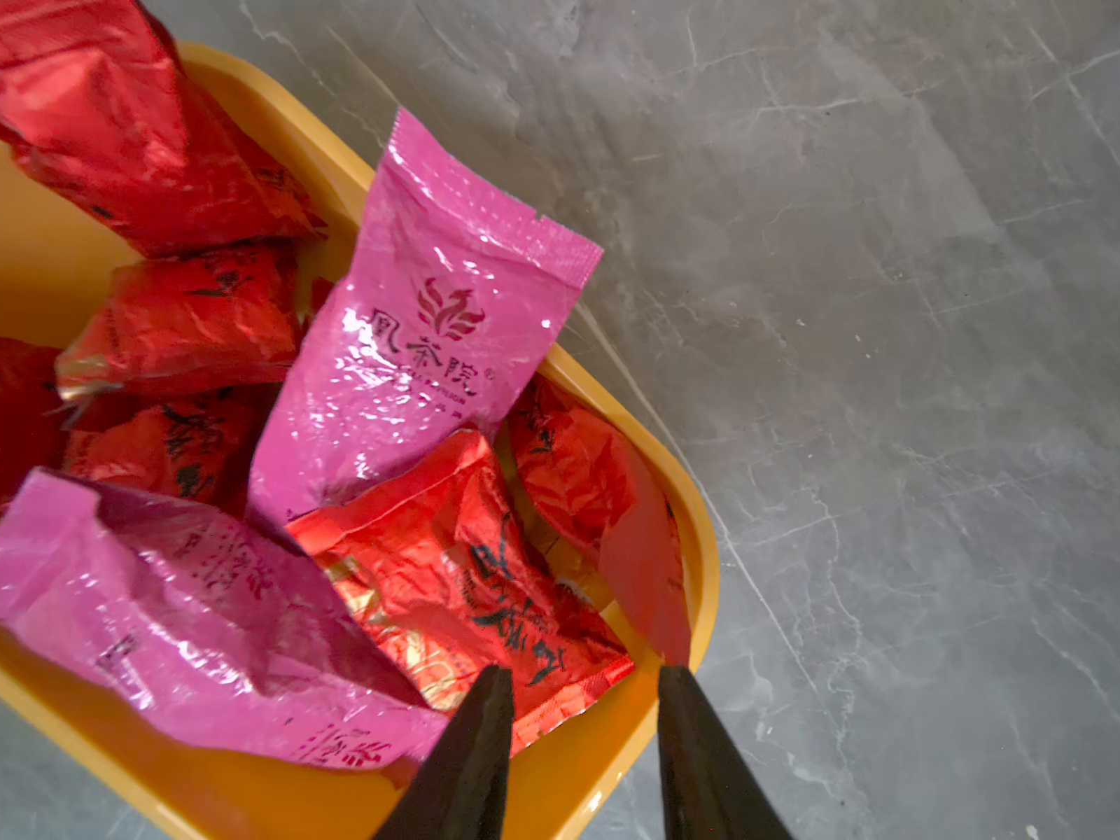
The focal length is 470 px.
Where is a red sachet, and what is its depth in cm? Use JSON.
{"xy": [444, 587], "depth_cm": 12.3}
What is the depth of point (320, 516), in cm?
12.0
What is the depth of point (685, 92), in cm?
21.8
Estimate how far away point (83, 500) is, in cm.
11.0
